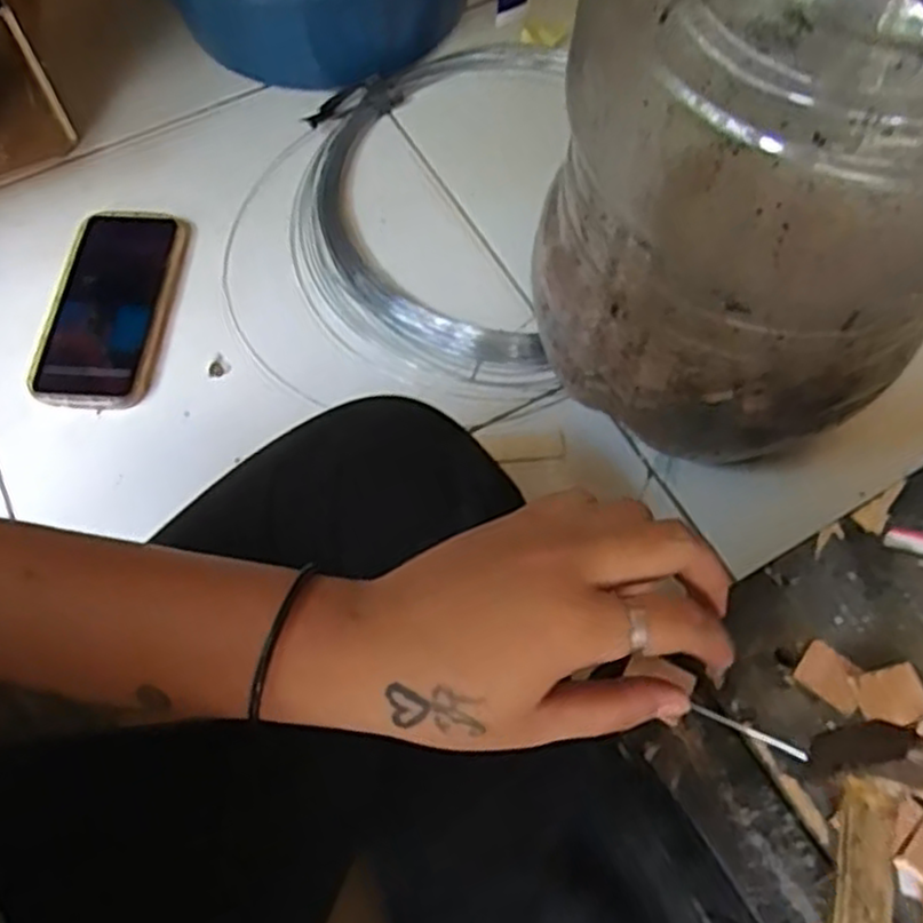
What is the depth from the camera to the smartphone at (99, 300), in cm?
63.9
